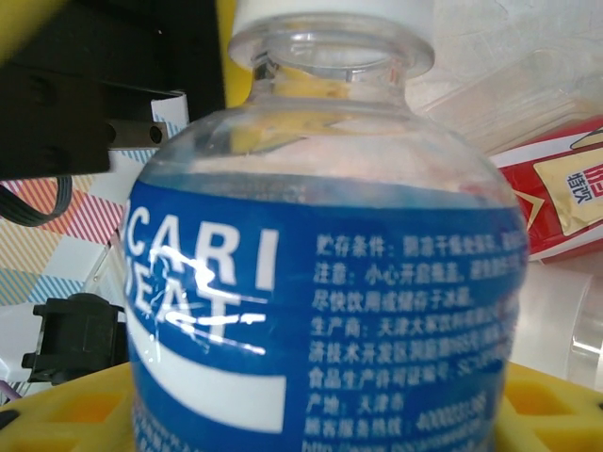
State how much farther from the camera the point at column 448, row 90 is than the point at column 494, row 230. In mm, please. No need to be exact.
Something like 257 mm.
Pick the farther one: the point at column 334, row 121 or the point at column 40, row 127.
The point at column 40, row 127 is further away.
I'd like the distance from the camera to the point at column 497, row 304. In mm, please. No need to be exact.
Around 57 mm.
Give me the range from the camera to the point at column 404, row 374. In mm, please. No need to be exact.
Depth: 49 mm.
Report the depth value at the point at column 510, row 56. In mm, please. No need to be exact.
Roughly 286 mm from the viewpoint.
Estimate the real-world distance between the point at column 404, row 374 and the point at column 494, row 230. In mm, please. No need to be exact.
Straight line: 26 mm.
